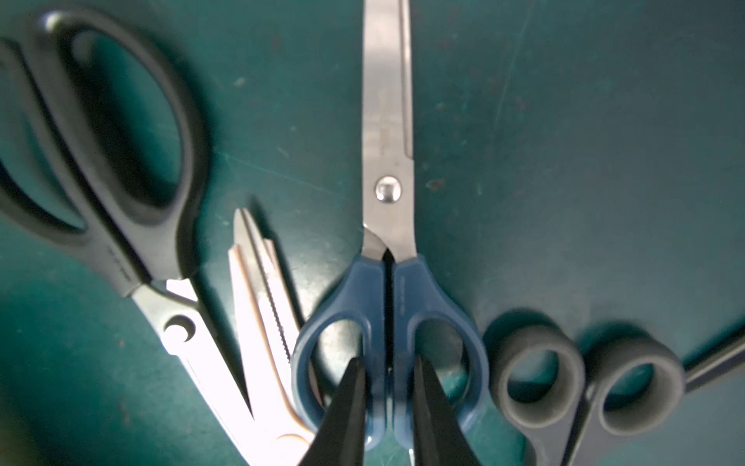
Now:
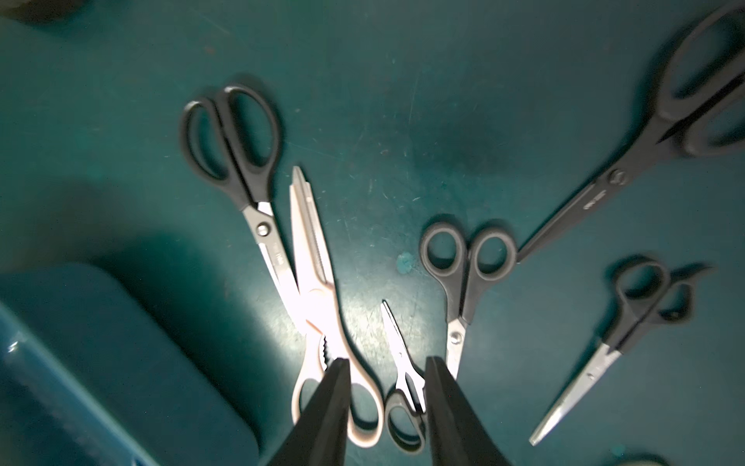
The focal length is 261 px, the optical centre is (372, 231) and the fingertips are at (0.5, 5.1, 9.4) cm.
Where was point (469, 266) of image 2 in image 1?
[587, 411]
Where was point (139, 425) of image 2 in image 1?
out of view
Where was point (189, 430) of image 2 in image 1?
out of view
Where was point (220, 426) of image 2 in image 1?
out of view
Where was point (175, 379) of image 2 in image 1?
out of view
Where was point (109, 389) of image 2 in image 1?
out of view
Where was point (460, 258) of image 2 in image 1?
[572, 394]
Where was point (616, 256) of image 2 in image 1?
out of view
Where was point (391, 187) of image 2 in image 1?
[445, 256]
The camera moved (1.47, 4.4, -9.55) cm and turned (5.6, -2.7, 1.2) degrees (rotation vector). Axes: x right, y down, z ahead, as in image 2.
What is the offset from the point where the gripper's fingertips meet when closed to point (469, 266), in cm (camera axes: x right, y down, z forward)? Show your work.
In image 1: (587, 411)
Lens distortion: small
With the camera's turn undone = (587, 411) rotated by (-5.6, 2.7, -1.2) degrees = (632, 455)
Disparity in y = 455 - 266 = 189 px
Pixels from centre = 455 - 231 = 224 px
Depth = (focal length * move down - pixels from centre * move ahead) / disparity = (261 * 4.4 - 224 * (-9.55)) / 189 = (1148.4 - (-2139.2)) / 189 = 3287.6 / 189 = 17.4 cm
Right of the camera = (x - centre x) * depth / focal length = (469 - 372) * 17.4 / 261 = 6.5 cm
Down from the camera = (y - centre y) * depth / focal length = (266 - 231) * 17.4 / 261 = 2.3 cm
From the fingertips = (right, down, depth) - fingertips = (6.5, 2.3, 17.4) - (0.5, 5.1, 9.4) = (6.0, -2.8, 8.0) cm
Would the fingertips close on that exact spot? no
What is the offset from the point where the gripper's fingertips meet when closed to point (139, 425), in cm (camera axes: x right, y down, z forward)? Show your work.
In image 1: out of view, so can't triangulate
Estimated depth ~ 15.7 cm
Right of the camera ~ -14.1 cm
Down from the camera ~ 10.9 cm
From the fingertips = (right, down, depth) - fingertips = (-14.1, 10.9, 15.7) - (0.5, 5.1, 9.4) = (-14.6, 5.8, 6.3) cm
Would the fingertips close on that exact spot? no
